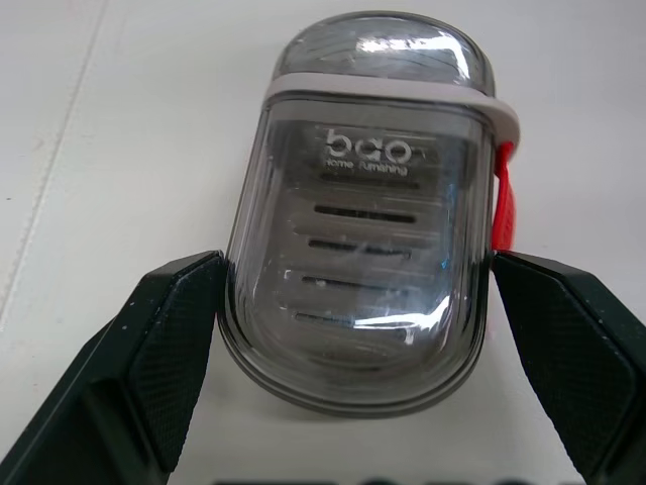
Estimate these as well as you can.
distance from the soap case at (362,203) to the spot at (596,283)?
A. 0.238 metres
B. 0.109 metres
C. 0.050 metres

C

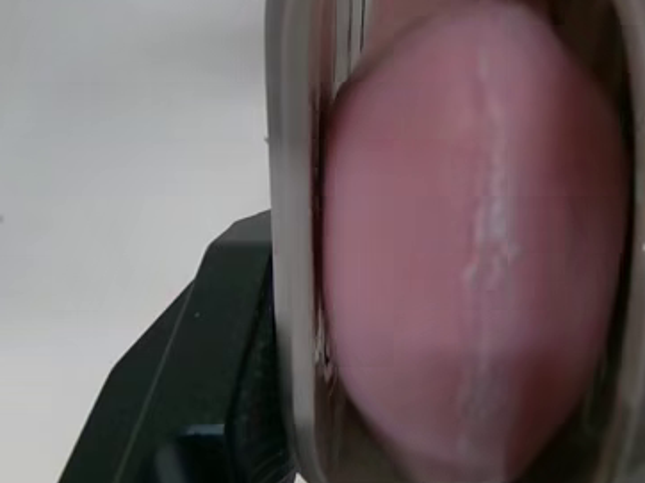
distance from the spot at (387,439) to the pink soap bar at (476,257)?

0.020 metres

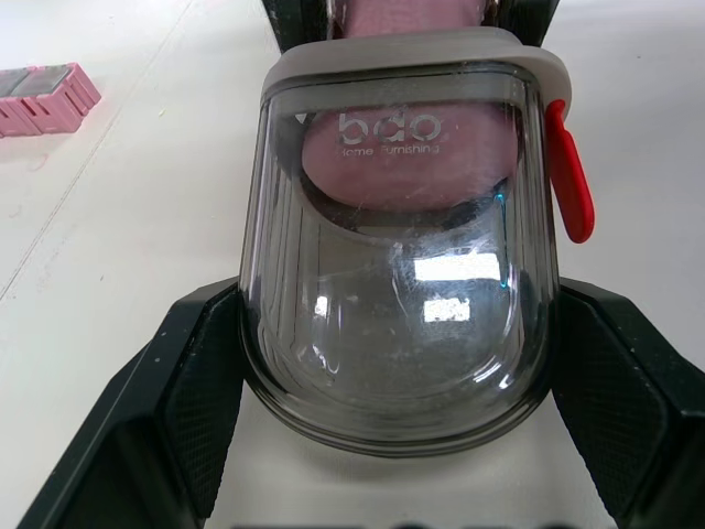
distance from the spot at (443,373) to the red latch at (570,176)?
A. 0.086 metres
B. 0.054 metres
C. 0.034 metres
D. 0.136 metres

B

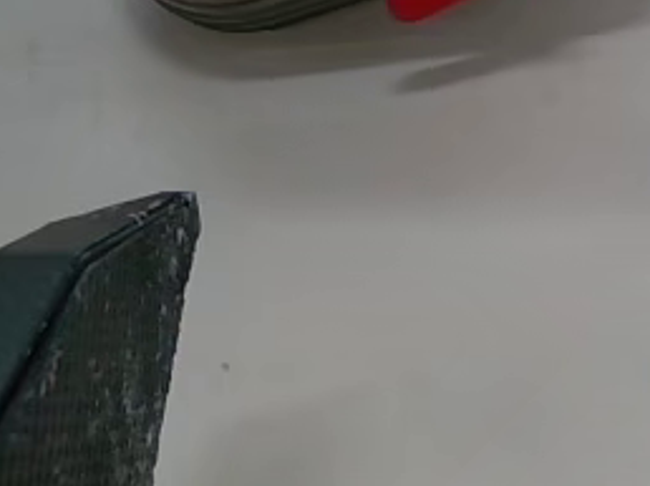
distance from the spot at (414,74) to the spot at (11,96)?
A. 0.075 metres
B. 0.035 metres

A

